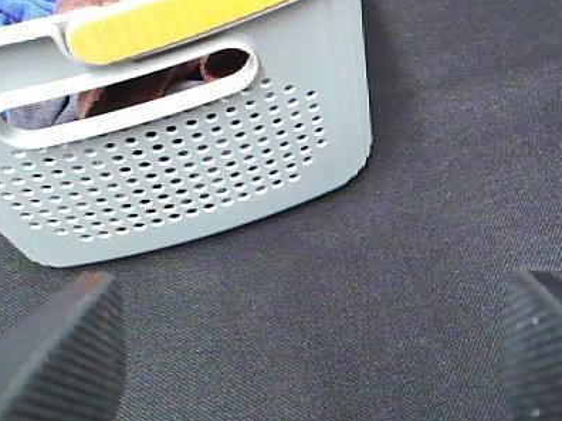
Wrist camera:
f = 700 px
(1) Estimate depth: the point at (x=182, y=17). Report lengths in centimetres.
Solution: Around 28.3 centimetres.
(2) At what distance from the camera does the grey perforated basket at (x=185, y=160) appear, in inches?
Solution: Around 14.5 inches.
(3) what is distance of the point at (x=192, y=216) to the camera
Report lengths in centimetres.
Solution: Around 41.1 centimetres.
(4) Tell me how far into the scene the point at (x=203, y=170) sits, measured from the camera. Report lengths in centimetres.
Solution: Around 37.9 centimetres.
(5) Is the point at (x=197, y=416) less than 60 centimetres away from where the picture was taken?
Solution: Yes.
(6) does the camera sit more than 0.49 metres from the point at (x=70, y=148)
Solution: No.
